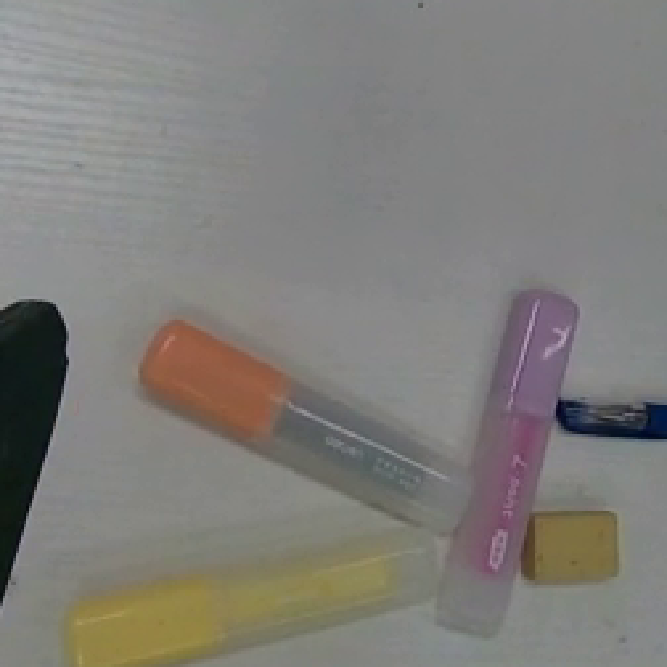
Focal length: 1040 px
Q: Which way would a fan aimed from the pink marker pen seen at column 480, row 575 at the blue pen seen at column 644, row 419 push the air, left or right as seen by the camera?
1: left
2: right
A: 2: right
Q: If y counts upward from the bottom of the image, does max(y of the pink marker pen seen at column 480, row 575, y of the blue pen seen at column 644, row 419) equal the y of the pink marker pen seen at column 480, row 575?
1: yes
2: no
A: 2: no
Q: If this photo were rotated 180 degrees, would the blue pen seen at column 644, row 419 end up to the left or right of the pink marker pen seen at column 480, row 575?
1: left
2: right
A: 1: left
